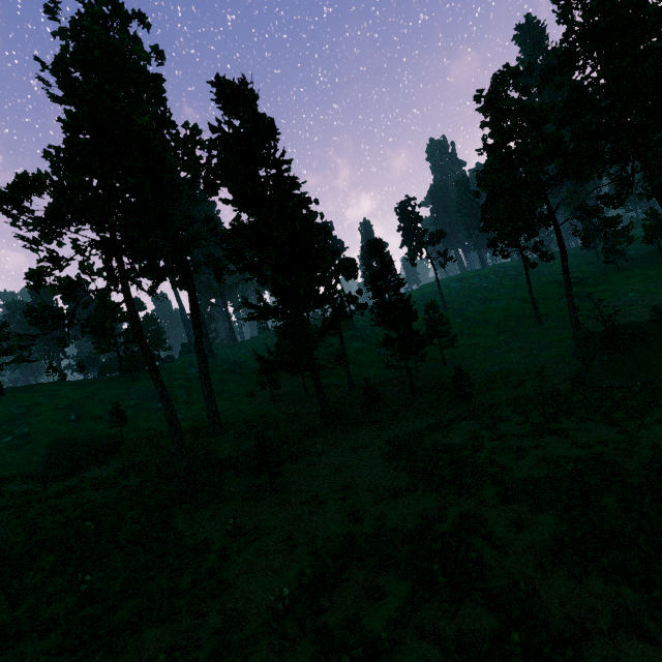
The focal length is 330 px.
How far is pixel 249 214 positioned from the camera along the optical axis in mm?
26766

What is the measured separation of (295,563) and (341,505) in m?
3.99

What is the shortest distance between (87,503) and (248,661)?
16.9 m

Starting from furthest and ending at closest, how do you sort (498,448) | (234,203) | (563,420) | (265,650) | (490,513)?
(234,203), (563,420), (498,448), (490,513), (265,650)

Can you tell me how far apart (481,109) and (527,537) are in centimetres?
3900

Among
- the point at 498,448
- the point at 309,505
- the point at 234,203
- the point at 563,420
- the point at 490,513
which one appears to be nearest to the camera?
the point at 490,513

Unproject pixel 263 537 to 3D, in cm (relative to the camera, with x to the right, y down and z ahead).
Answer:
(-308, 937, 1502)

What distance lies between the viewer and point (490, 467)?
16656 millimetres

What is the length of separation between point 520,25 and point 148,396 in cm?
11334

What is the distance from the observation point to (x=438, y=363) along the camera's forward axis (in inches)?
1887

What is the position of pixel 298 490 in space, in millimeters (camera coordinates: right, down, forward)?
(-1853, 9090, 18828)

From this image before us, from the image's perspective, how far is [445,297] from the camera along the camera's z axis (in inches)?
3012

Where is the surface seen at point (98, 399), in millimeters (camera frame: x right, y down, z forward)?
(-30715, 9098, 43781)

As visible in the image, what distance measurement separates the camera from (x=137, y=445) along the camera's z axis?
30.8 meters

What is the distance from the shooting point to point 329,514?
51.9 ft

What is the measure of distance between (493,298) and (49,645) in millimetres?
73168

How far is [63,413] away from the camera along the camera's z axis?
3941 cm

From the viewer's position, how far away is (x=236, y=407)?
43469 mm

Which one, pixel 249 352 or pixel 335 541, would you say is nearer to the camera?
pixel 335 541

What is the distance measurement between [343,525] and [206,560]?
601 centimetres

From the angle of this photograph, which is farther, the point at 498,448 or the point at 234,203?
the point at 234,203

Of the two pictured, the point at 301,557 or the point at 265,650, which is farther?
the point at 301,557

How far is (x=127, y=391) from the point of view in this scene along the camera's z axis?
4766cm
